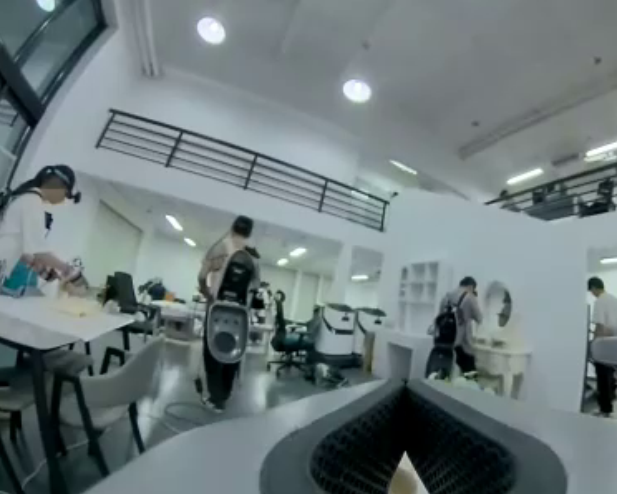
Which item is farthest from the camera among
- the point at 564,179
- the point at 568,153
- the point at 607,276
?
the point at 568,153

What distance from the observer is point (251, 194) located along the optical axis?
4856 millimetres

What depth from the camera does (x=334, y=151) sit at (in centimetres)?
551.7

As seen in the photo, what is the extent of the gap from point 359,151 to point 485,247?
12.739 feet

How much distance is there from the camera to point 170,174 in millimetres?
4518

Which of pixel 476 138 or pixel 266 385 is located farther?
pixel 476 138

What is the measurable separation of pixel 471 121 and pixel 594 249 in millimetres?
3977

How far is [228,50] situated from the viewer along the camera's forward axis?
4.575 meters

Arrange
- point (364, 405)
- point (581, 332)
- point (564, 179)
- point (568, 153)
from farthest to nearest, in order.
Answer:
point (568, 153) > point (564, 179) > point (581, 332) > point (364, 405)

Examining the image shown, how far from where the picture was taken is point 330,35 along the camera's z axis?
398.8 cm

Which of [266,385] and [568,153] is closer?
[266,385]

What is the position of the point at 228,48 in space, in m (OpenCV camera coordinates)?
(-1.874, -3.902, 4.553)

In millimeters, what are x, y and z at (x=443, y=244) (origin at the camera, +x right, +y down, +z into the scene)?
(2015, -50, 3410)

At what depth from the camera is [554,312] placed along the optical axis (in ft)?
5.546

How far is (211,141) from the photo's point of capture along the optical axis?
4.782 metres

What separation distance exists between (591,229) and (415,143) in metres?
4.428

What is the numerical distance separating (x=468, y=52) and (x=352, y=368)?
19.540 ft

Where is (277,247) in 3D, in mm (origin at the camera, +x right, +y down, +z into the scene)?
(-659, 16, 5605)

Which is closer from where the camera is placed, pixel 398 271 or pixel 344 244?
pixel 398 271

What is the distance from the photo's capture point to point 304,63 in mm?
4734

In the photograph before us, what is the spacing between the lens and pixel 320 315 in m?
4.160

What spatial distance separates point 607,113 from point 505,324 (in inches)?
199.20

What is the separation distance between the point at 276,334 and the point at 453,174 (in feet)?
18.485
